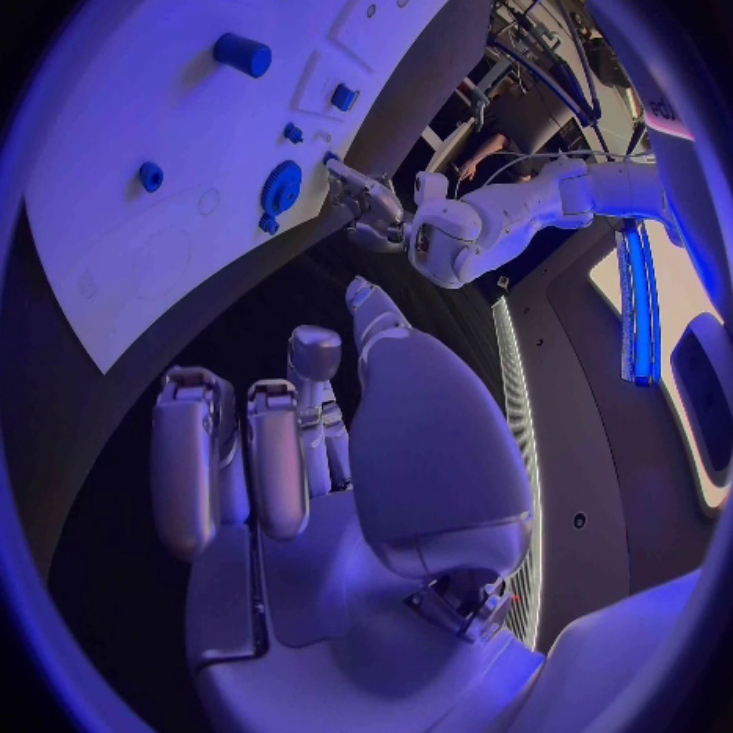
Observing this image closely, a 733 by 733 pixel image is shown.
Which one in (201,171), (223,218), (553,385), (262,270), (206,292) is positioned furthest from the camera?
(553,385)

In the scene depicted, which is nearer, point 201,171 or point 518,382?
point 201,171

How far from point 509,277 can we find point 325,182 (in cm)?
269.0

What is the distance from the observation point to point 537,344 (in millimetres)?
1525

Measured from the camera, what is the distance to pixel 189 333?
0.233m

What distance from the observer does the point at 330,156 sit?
9.63 inches

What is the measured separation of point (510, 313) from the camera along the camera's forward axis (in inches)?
80.76

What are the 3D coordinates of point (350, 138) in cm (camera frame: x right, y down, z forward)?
(-2.4, -28.9, 26.0)

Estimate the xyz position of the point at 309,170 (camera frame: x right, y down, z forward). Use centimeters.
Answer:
(-7.9, -22.1, 24.1)

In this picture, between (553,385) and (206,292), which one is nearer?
(206,292)

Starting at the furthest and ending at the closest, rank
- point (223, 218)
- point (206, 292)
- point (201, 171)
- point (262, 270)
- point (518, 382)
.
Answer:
point (518, 382) → point (262, 270) → point (206, 292) → point (223, 218) → point (201, 171)

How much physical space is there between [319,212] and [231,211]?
9.61 inches

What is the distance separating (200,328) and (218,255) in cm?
11.2

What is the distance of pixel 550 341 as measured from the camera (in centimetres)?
141.6

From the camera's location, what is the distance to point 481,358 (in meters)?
1.596

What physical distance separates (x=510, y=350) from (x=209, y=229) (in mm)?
2240

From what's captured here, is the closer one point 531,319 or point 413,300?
point 413,300

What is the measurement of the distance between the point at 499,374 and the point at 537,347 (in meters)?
0.407

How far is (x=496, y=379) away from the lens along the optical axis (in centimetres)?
165.7

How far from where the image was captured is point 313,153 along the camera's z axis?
218mm

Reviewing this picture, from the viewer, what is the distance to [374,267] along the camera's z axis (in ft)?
3.548

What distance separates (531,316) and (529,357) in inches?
18.08

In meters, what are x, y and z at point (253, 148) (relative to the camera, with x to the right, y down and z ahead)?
(-0.104, -0.162, 0.138)
